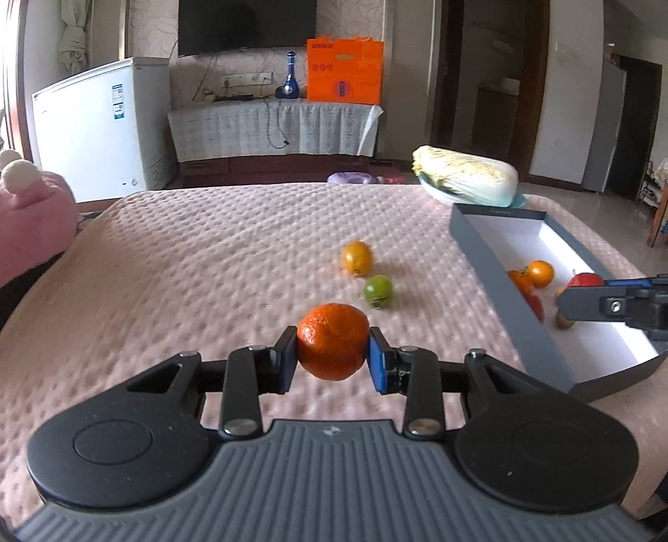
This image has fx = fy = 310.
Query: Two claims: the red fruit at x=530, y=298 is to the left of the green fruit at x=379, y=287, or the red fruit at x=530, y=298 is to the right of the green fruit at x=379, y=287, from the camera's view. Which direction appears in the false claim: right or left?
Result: left
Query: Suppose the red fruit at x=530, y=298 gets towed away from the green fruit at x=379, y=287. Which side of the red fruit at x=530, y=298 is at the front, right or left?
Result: right
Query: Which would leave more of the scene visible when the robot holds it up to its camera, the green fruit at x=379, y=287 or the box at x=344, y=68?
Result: the green fruit
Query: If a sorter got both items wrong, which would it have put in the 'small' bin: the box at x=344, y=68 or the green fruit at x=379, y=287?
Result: the box
